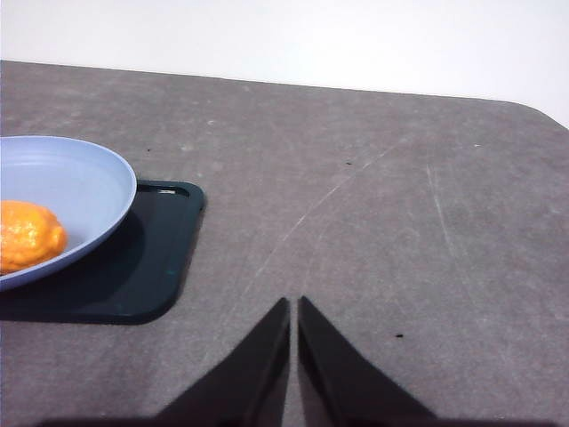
The depth at point (257, 47) is 66 centimetres.
Measured from the camera, point (286, 349) is 10 centimetres away.
Between the corn at (28, 237) and the plate at (72, 182), the greater distance from the camera belongs to the plate.
